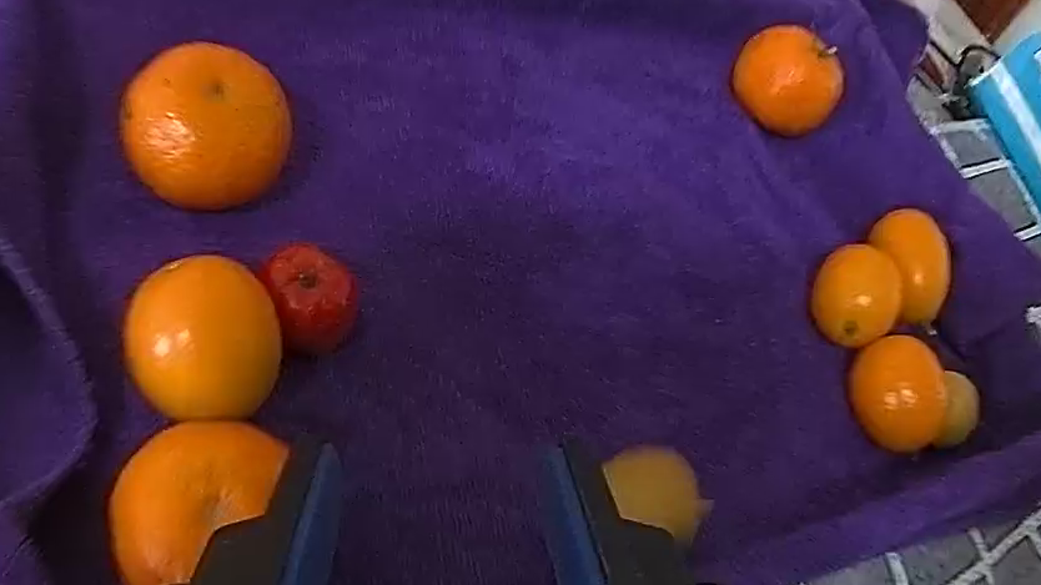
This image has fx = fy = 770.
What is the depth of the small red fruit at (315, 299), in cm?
16.8
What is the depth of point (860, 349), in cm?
21.4
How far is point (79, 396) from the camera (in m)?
0.143
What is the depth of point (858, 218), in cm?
26.2
